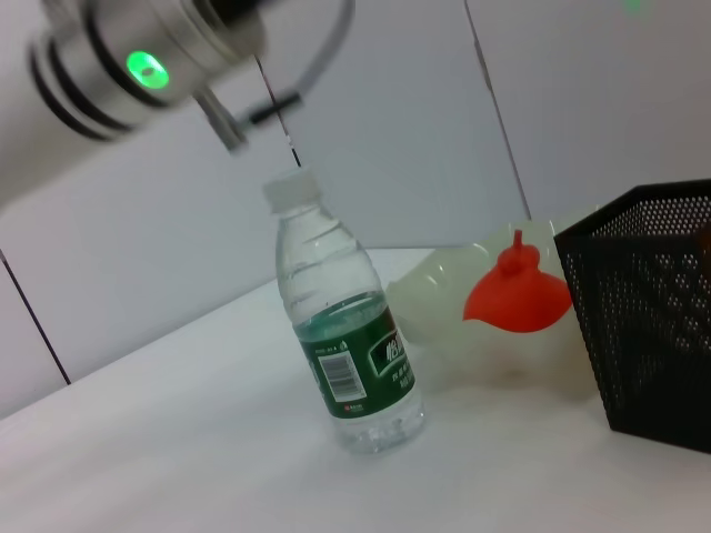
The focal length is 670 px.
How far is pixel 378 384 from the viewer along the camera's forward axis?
0.400m

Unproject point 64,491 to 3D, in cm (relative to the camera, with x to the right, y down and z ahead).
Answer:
(-23.6, 17.7, 53.8)

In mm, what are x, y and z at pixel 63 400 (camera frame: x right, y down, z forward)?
(-343, 152, 780)

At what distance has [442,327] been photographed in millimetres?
506

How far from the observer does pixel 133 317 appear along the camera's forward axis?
2.951 ft

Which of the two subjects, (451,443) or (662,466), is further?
(451,443)

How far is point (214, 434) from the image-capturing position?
21.15 inches

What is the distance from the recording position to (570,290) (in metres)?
0.327

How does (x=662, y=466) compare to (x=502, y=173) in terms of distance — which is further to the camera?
(x=502, y=173)

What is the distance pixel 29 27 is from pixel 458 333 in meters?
0.684

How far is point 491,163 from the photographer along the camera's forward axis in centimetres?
69.6

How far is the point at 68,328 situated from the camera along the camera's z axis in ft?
2.823

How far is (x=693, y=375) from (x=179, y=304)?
0.746 m

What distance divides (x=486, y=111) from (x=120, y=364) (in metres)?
0.531

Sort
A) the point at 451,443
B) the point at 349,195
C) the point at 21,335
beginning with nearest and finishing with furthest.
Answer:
the point at 451,443 → the point at 21,335 → the point at 349,195

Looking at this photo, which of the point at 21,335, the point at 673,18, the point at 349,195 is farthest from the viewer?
the point at 349,195

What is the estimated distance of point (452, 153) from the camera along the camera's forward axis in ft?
2.416

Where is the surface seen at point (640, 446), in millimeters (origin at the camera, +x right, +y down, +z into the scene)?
(137, 89, 337)

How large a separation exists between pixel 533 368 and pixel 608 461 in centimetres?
9.9

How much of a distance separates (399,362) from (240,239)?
0.600 meters

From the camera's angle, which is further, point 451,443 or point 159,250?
point 159,250

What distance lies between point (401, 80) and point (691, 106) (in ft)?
1.066

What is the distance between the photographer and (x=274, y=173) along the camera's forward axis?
0.990 metres
